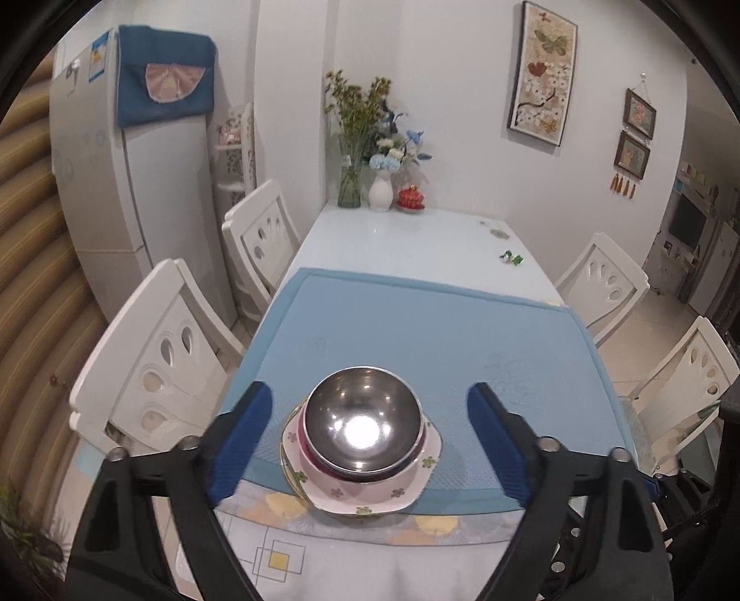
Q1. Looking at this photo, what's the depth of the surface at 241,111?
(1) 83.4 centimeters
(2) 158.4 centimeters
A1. (1) 83.4 centimeters

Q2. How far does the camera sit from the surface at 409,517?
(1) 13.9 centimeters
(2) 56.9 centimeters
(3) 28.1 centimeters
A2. (3) 28.1 centimeters

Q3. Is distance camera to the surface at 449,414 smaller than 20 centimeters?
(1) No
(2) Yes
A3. (1) No

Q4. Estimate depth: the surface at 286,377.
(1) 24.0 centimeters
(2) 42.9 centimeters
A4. (2) 42.9 centimeters

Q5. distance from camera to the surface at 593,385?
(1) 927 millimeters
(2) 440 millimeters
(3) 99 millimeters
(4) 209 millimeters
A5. (2) 440 millimeters

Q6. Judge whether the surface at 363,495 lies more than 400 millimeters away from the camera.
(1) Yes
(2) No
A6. (2) No

